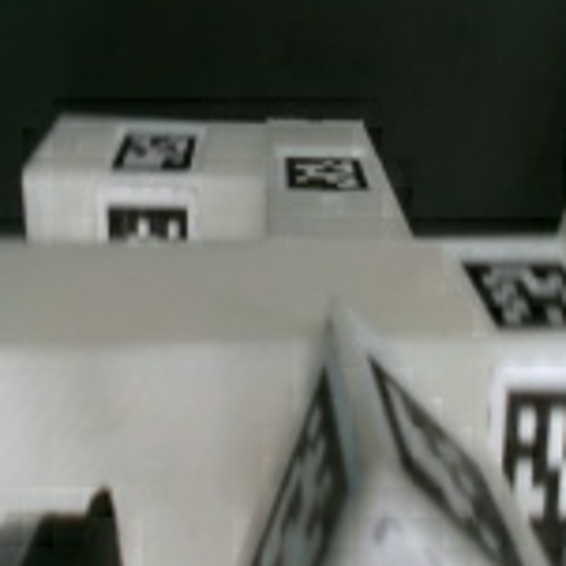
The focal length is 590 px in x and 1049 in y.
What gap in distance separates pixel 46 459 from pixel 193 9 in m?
0.105

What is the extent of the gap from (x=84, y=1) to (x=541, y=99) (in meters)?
0.138

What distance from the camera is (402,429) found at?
6.6 cm

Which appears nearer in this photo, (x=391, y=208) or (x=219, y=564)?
(x=219, y=564)

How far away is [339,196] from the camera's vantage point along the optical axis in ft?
0.435

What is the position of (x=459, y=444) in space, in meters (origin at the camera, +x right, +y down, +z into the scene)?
(0.024, 0.012, 0.078)

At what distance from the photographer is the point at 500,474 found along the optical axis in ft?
0.271

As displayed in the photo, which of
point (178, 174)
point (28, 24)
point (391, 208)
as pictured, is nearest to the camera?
point (391, 208)

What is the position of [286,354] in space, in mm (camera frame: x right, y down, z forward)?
(1, 6, 84)

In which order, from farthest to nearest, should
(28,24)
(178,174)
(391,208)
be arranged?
(28,24) > (178,174) > (391,208)

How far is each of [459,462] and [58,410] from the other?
0.054 m

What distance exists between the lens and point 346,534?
2.16 inches

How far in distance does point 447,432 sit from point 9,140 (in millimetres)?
147

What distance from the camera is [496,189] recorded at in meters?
0.184

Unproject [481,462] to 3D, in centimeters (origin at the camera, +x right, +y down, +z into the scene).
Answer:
(2.7, 1.4, 8.0)

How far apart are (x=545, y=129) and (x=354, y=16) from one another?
6.4 cm

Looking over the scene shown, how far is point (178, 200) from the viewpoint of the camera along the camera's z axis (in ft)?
0.487

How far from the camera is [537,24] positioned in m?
0.175

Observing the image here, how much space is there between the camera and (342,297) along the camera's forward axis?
0.305 feet

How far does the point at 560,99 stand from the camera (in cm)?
17.9

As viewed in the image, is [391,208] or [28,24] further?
[28,24]

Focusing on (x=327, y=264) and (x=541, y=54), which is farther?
(x=541, y=54)
